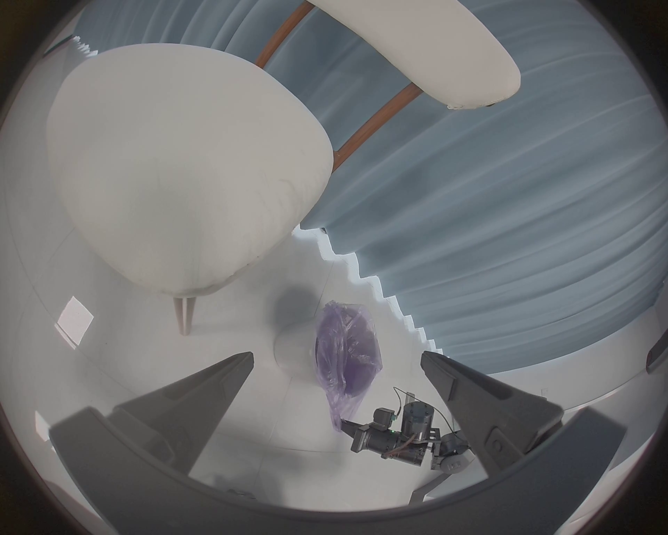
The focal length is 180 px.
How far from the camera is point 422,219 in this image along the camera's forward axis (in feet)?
1.906

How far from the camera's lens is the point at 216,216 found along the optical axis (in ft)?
0.348

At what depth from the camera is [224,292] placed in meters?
0.478

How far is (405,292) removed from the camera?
0.947 metres

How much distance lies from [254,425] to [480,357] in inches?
68.16

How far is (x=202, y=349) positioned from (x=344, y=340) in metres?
0.387

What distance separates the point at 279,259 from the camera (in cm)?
65.4

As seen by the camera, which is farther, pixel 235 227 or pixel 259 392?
pixel 259 392

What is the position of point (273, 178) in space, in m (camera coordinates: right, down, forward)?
(-0.054, -0.081, 0.147)

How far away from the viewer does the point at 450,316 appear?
94.0 centimetres

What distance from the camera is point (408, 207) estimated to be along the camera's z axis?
23.51 inches

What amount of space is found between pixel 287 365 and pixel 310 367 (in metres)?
0.118

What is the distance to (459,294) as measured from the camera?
2.693 feet

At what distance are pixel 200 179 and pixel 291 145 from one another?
12.3 centimetres

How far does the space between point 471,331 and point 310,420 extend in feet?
3.593

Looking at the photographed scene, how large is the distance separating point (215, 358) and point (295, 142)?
20.93 inches

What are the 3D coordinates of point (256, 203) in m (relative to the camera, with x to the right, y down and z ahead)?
(-0.060, -0.050, 0.128)

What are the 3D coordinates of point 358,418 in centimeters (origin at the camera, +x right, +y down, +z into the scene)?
(10.3, 63.5, 62.4)

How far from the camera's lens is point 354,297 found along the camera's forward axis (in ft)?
2.895

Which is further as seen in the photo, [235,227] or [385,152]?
[385,152]

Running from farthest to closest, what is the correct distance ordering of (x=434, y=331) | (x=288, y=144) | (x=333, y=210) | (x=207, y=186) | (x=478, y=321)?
(x=434, y=331) → (x=478, y=321) → (x=333, y=210) → (x=288, y=144) → (x=207, y=186)

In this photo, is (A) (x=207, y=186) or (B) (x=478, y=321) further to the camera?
(B) (x=478, y=321)

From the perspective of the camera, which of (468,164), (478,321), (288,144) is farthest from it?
(478,321)
